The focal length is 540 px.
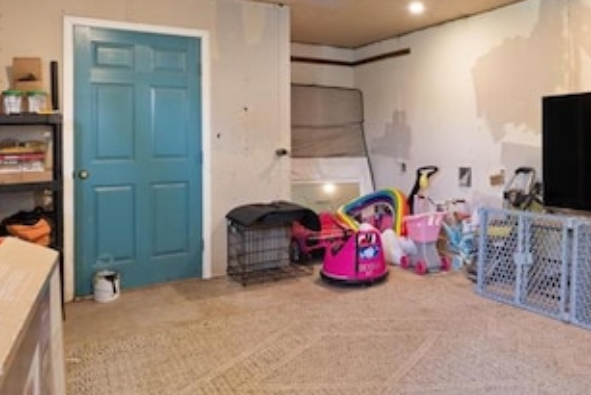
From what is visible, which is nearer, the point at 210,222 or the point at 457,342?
the point at 457,342

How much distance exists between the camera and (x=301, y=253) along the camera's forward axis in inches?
205

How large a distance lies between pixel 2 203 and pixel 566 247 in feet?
13.4

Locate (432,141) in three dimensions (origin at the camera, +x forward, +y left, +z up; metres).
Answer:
(5.78, -1.53, 0.62)

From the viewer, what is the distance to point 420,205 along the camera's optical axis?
589 centimetres

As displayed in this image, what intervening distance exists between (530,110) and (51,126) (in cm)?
386

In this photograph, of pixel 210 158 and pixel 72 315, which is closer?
pixel 72 315

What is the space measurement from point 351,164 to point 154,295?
315 cm

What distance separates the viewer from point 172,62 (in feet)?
15.8

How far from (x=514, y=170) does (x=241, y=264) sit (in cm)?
261

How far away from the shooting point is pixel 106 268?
4694 mm

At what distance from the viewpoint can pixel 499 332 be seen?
3244 mm

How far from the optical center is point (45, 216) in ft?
13.8

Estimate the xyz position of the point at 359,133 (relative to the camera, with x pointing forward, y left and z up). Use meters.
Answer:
(6.98, -0.86, 0.84)

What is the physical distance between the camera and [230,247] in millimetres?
5040

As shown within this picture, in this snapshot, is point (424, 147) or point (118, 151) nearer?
point (118, 151)

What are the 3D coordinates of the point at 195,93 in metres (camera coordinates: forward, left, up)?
(4.88, 0.82, 0.91)

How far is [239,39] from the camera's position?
5.01 meters

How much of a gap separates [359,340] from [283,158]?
237 cm

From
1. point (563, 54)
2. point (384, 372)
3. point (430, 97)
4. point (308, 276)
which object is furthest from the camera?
point (430, 97)

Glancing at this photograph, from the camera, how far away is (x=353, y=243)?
4.40 m

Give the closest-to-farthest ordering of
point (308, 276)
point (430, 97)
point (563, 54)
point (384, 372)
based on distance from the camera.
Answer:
point (384, 372), point (563, 54), point (308, 276), point (430, 97)

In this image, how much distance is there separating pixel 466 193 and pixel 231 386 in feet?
11.0
